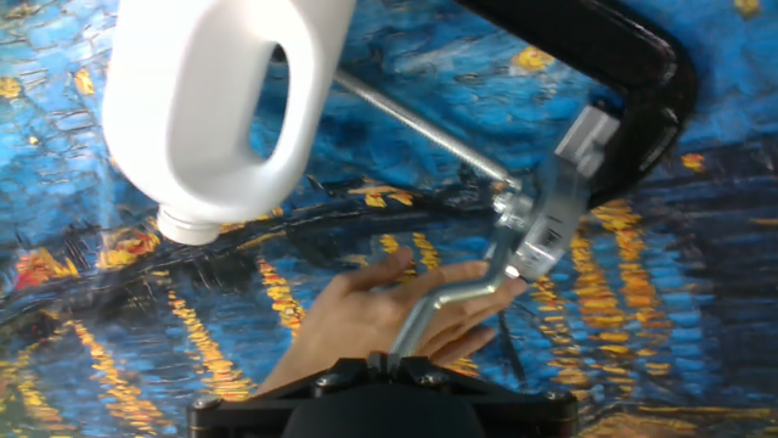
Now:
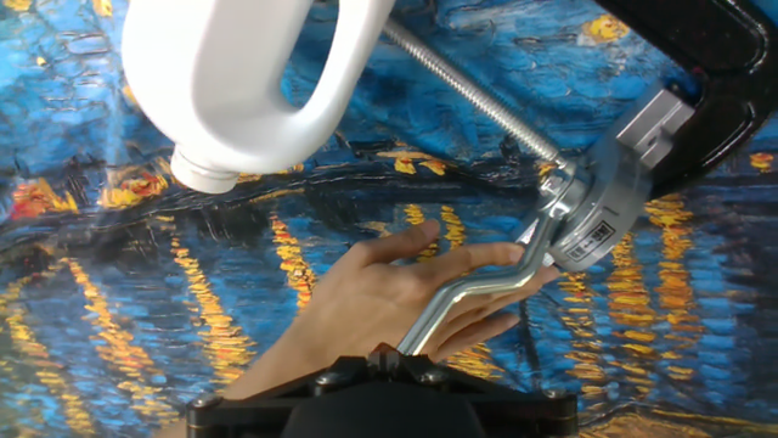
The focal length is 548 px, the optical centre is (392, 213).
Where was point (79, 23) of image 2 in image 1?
[65, 103]
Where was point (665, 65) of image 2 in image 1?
[591, 84]
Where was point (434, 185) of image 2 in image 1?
[404, 215]
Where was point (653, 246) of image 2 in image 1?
[610, 250]
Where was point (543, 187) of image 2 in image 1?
[495, 204]
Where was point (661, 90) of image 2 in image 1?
[587, 107]
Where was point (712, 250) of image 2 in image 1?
[665, 248]
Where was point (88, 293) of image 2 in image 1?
[94, 353]
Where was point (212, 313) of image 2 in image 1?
[213, 359]
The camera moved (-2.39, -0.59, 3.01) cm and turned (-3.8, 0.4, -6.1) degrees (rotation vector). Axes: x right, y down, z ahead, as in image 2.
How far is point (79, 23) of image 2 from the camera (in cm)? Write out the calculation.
In image 1: (65, 103)
Lens distortion: small
Without the rotation = (65, 103) rotated by (3.8, -0.4, 6.1) degrees = (70, 29)
Disparity in x = 70 - 79 = -9 px, too small to triangulate
Depth: about 41.8 cm
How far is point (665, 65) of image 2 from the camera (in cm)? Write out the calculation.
In image 1: (591, 84)
Lens distortion: small
Without the rotation = (591, 84) rotated by (3.8, -0.4, 6.1) degrees = (605, 68)
Disparity in x = 605 - 665 = -60 px
Pixels from centre = 605 - 392 = 213 px
Depth = (focal length * move right - pixels from centre * move ahead) / disparity = (548 * (-2.39) - 213 * 3.01) / (-60) = (-1309.72 - 641.13) / (-60) = -1950.85 / (-60) = 32.5 cm
